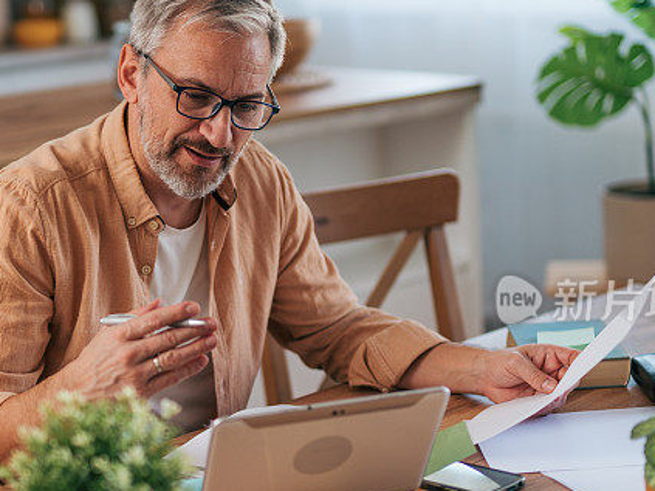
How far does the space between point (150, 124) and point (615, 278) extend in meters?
2.11

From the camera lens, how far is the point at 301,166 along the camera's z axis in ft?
10.5

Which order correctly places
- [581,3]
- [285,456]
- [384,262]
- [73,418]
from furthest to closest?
[581,3]
[384,262]
[285,456]
[73,418]

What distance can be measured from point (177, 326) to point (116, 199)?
1.16 feet

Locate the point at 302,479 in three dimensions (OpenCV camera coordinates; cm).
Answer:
(-2, 23, 127)

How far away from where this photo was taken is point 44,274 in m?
1.61

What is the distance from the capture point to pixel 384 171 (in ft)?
11.4

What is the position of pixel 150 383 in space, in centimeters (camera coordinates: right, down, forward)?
(-19, 15, 141)

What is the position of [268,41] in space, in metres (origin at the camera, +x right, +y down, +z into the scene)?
(-0.07, -0.25, 1.64)

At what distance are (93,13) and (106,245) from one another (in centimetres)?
365

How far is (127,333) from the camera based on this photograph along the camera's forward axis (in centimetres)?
138

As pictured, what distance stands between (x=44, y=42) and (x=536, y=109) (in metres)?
1.97

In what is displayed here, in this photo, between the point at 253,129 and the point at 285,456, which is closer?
the point at 285,456

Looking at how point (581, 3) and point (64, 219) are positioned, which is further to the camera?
point (581, 3)

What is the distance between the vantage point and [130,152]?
1.70 meters

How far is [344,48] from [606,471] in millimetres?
3311

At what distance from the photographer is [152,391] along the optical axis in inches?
56.0

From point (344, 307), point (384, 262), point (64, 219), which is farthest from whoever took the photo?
point (384, 262)

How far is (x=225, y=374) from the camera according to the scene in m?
1.83

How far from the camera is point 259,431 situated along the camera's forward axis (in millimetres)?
1198

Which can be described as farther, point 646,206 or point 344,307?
point 646,206

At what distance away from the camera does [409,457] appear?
4.29ft

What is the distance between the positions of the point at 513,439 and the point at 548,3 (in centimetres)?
271
